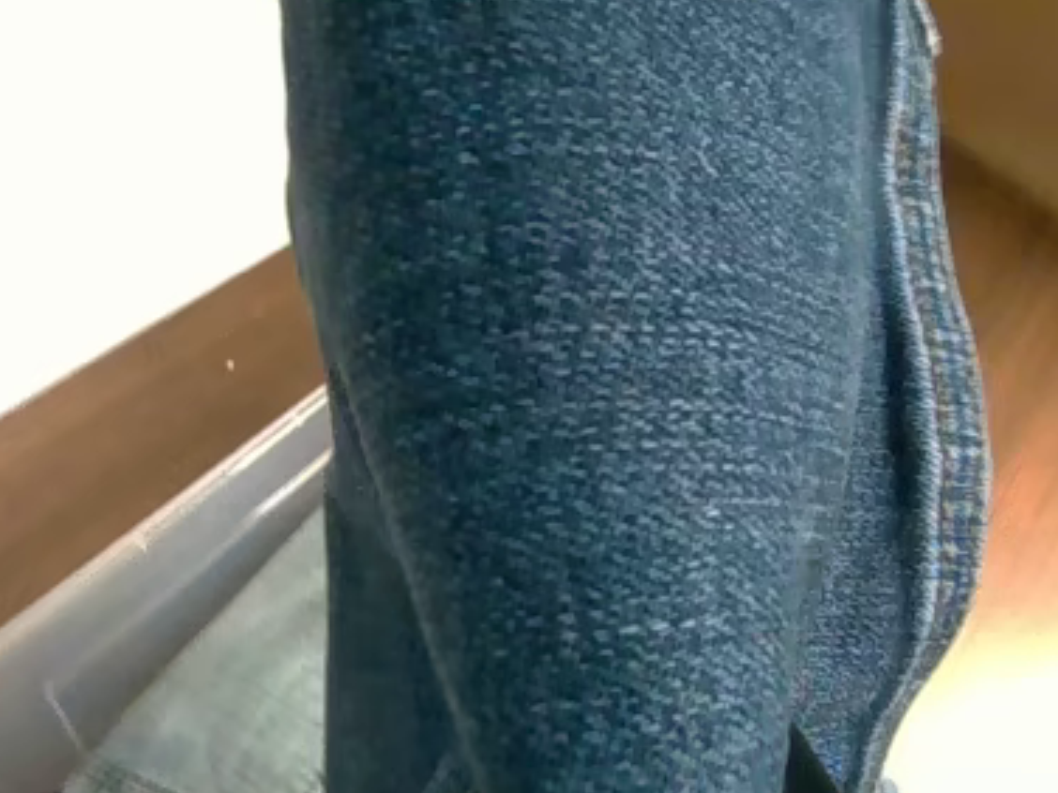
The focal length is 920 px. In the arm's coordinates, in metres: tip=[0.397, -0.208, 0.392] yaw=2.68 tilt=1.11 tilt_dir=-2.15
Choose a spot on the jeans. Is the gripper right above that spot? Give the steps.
Jeans: at (657, 501)
Spot straight below the gripper: (653, 743)
Gap right in the picture ≈ -0.008 m
Gap up in the picture ≈ 0.008 m
Picture right, in the arm's axes = (cos(yaw), sin(yaw)) = (cos(2.68), sin(2.68)) = (-0.895, 0.445)
Picture up, in the arm's axes = (-sin(yaw), cos(yaw)) = (-0.445, -0.895)
Move = gap right × picture right + gap up × picture up = -0.008 × (-0.895, 0.445) + 0.008 × (-0.445, -0.895) = (0.004, -0.011) m
Goal = tip + move = (0.397, -0.208) + (0.004, -0.011) = (0.401, -0.219) m
Distance to move = √(0.004² + (-0.011)²) = 0.012 m
Lined up (within 0.02 m)? 0.012 < 0.02, so yes
